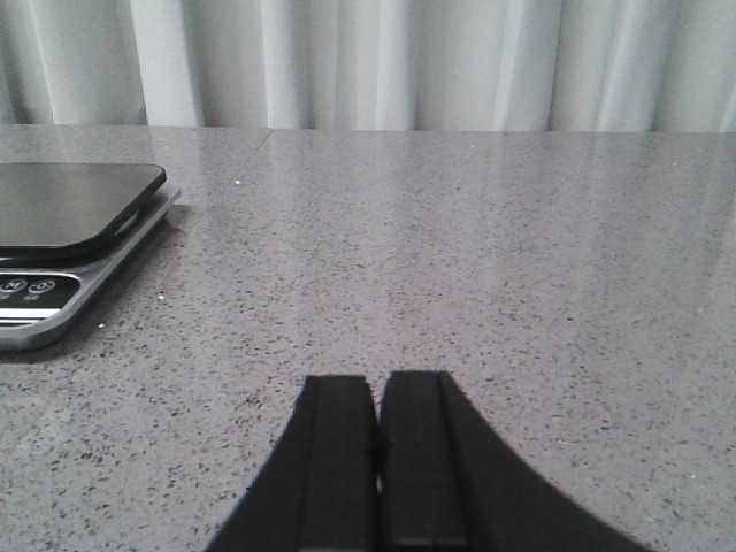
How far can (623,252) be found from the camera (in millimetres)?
377

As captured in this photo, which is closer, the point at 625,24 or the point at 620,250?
the point at 620,250

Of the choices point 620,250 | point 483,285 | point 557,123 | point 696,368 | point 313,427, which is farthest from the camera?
point 557,123

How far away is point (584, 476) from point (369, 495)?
0.528 feet

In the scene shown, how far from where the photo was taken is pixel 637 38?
630 millimetres

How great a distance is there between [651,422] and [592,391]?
0.025m

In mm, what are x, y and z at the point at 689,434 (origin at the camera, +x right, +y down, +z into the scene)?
(129, 68, 227)

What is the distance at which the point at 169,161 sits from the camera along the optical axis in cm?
56.1

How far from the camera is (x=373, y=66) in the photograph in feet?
2.194

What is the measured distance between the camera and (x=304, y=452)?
0.274 feet

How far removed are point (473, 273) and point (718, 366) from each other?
0.135 meters

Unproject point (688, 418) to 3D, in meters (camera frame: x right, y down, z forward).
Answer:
(0.133, 0.064, 0.235)

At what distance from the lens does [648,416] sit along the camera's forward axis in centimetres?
23.6

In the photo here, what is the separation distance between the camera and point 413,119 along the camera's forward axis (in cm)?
69.4

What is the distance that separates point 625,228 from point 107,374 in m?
0.352

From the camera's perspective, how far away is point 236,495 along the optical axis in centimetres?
19.9

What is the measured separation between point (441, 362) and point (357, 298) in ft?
0.238

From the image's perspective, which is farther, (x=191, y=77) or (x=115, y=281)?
(x=191, y=77)

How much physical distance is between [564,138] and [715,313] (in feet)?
1.237

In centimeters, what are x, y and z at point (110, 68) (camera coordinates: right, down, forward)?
(-30.8, -23.6, 69.4)

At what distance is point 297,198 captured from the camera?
1.544ft

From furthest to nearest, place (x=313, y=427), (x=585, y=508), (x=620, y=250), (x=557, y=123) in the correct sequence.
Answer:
(x=557, y=123) > (x=620, y=250) > (x=585, y=508) > (x=313, y=427)

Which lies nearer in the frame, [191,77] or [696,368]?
[696,368]
